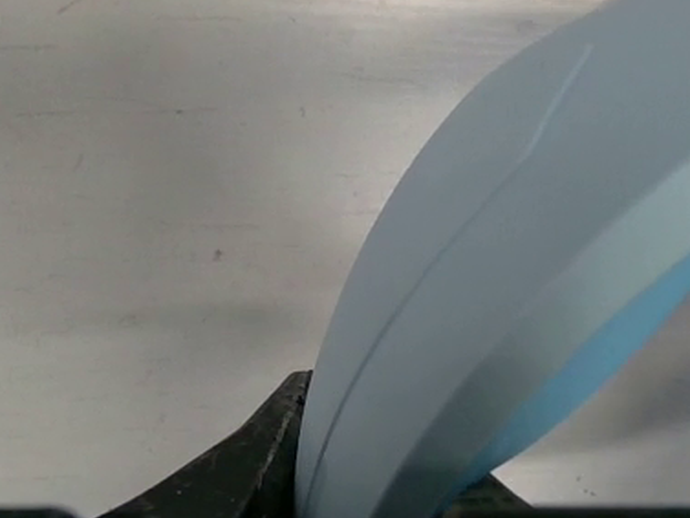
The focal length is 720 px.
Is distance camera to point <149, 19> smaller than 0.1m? no
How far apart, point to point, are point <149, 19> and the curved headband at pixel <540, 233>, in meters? 0.151m
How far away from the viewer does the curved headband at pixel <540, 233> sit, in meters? 0.063m
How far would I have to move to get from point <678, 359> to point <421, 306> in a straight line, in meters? 0.185m
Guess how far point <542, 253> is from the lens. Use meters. 0.062m
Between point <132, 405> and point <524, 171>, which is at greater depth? point <132, 405>
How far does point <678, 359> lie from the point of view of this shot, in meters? 0.225m
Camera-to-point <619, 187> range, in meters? 0.059m
